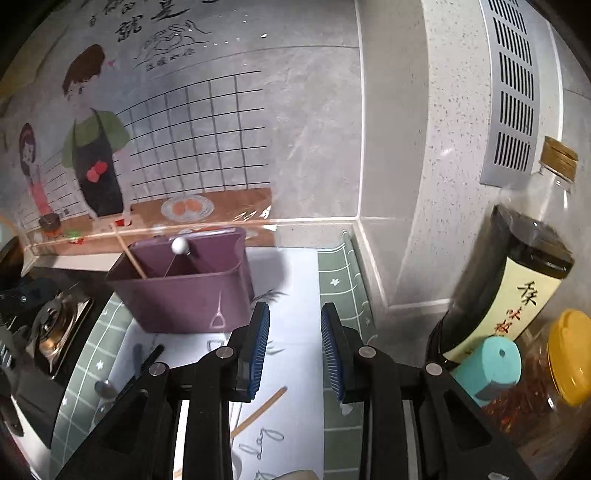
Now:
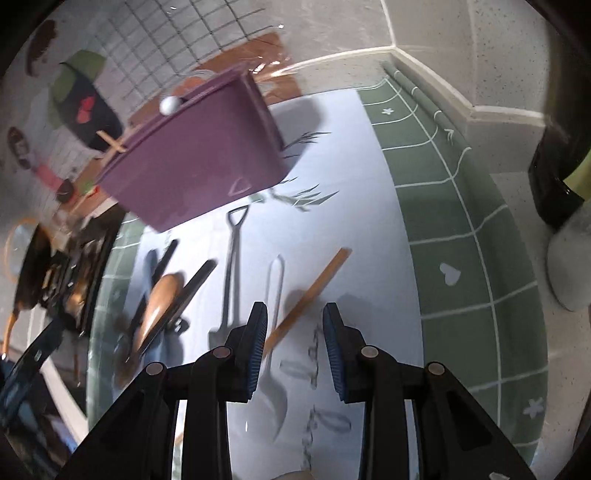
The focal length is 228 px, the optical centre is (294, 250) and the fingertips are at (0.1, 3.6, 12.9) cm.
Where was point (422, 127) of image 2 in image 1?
[355, 304]
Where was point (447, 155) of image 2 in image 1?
[364, 333]
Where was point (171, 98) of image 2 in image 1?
[181, 239]
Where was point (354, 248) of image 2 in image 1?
[289, 387]
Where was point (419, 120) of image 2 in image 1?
[354, 297]
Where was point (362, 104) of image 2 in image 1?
[318, 270]
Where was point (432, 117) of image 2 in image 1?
[361, 303]
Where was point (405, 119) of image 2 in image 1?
[345, 293]
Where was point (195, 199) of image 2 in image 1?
[181, 320]
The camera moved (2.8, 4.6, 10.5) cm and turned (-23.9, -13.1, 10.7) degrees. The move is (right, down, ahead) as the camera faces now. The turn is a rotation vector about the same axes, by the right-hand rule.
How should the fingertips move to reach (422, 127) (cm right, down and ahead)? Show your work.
In image 1: (355, 304)
Lens distortion: too large to triangulate
Depth: about 16.7 cm
Right of the camera: about 12.1 cm
Down from the camera: about -11.7 cm
Offset = (right, down, depth) - fingertips = (12.1, -11.7, 16.7) - (0.1, 3.6, 12.9) = (12.0, -15.3, 3.8) cm
Between the fingers? no
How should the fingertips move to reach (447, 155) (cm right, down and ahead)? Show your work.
In image 1: (364, 333)
Lens distortion: too large to triangulate
Depth: about 13.8 cm
Right of the camera: about 12.1 cm
Down from the camera: about -7.5 cm
Offset = (right, down, depth) - fingertips = (12.1, -7.5, 13.8) - (0.1, 3.6, 12.9) = (12.0, -11.1, 0.9) cm
Between the fingers? no
